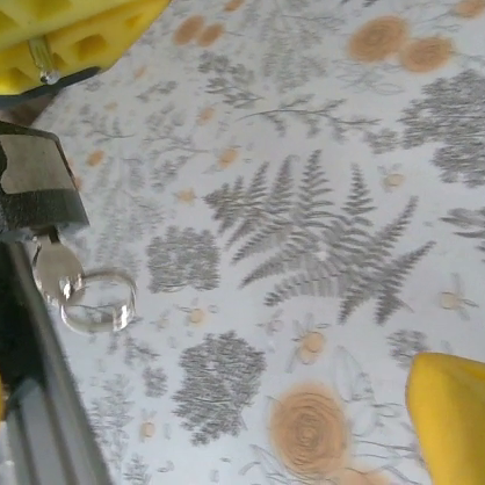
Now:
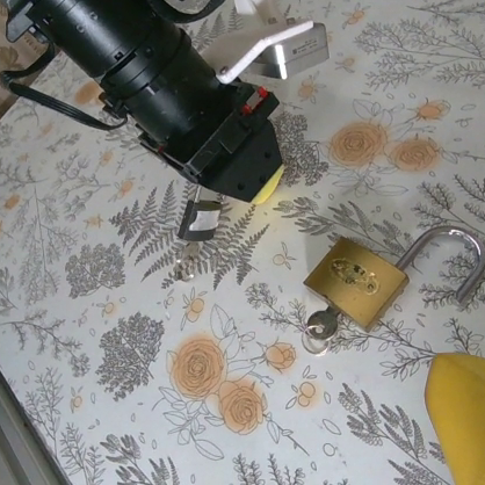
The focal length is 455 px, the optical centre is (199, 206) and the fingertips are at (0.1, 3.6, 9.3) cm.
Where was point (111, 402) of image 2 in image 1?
[189, 444]
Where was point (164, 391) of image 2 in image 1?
[259, 453]
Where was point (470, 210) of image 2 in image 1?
out of view
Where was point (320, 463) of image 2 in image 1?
out of view
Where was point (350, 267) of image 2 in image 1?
out of view
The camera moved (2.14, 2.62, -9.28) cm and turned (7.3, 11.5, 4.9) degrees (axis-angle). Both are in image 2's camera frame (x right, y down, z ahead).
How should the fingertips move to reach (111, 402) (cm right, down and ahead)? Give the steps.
Match in image 1: (189, 444)
Lens distortion: small
Corrected for the turn = (189, 444) rotated by (-7.3, -11.5, -4.9) degrees = (117, 534)
Parallax in y = 534 − 402 = 132 px
Pixels from centre = 534 − 206 = 328 px
Depth = (focal length × move down − pixels from centre × move ahead) ÷ parallax = (455 × 2.62 − 328 × (-9.28)) ÷ 132 = (1192.1 − (-3043.84)) ÷ 132 = 4235.94 ÷ 132 = 32.1 cm
Right of the camera = (x − centre x) × depth ÷ focal length = (111 − 199) × 32.1 ÷ 455 = -6.2 cm
Down from the camera = (y − centre y) × depth ÷ focal length = (402 − 206) × 32.1 ÷ 455 = 13.8 cm
From the fingertips = (right, down, depth) − fingertips = (-6.2, 13.8, 32.1) − (0.1, 3.6, 9.3) = (-6.3, 10.2, 22.8) cm
Is that point where the fingertips would close? no
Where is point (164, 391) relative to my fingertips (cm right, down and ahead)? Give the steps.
Match in image 1: (259, 453)
Lens distortion: small
Corrected for the turn = (259, 453) rotated by (-7.3, -11.5, -4.9) degrees = (193, 528)
Parallax in y = 528 − 391 = 137 px
Pixels from centre = 528 − 206 = 322 px
Depth = (focal length × move down − pixels from centre × move ahead) ÷ parallax = (455 × 2.62 − 322 × (-9.28)) ÷ 137 = (1192.1 − (-2988.16)) ÷ 137 = 4180.26 ÷ 137 = 30.5 cm
Right of the camera = (x − centre x) × depth ÷ focal length = (164 − 199) × 30.5 ÷ 455 = -2.3 cm
Down from the camera = (y − centre y) × depth ÷ focal length = (391 − 206) × 30.5 ÷ 455 = 12.4 cm
From the fingertips = (right, down, depth) − fingertips = (-2.3, 12.4, 30.5) − (0.1, 3.6, 9.3) = (-2.4, 8.8, 21.2) cm
Is that point where the fingertips would close? no
